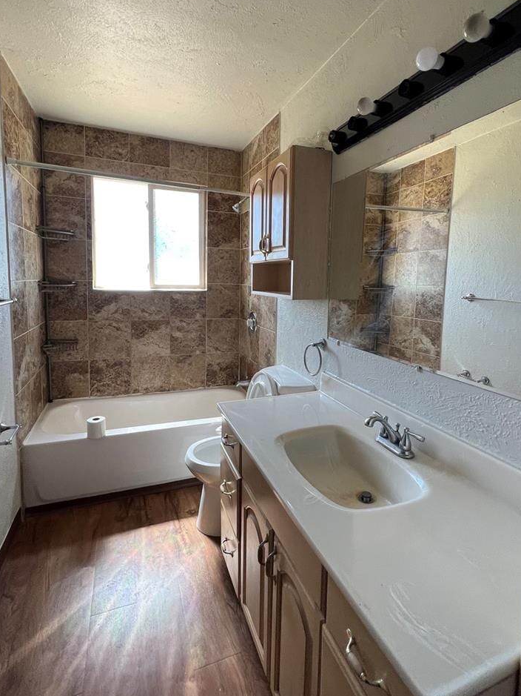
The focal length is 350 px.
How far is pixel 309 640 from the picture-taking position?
3.06 ft

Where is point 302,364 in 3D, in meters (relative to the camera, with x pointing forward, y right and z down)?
(2.07, 0.25, 0.08)

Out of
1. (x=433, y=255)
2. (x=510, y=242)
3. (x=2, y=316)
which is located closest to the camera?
(x=510, y=242)

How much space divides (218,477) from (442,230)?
156 cm

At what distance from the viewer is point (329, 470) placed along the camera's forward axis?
1.38 m

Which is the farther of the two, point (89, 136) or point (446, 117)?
point (89, 136)

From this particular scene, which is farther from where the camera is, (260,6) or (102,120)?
(102,120)

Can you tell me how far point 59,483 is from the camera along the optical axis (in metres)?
2.31

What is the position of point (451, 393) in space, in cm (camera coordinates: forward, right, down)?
(111, 61, 14)

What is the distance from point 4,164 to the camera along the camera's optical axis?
1.81m

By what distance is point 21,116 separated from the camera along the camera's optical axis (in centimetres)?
208

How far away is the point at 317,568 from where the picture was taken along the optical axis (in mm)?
853

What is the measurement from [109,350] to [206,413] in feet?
3.20

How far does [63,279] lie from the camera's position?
2707 millimetres

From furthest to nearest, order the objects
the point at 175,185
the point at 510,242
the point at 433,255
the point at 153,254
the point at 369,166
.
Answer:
the point at 153,254 > the point at 175,185 > the point at 369,166 > the point at 433,255 > the point at 510,242

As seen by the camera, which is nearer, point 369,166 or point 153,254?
point 369,166

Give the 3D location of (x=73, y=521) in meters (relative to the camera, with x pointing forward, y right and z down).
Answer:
(2.26, -1.12, 1.02)

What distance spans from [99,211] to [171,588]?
2.60 meters

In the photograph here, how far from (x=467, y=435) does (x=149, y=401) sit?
2542 millimetres

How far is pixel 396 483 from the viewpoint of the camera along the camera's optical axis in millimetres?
1177

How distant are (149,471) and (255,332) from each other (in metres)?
1.25

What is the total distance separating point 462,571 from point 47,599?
5.91ft

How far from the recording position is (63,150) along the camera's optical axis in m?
2.54
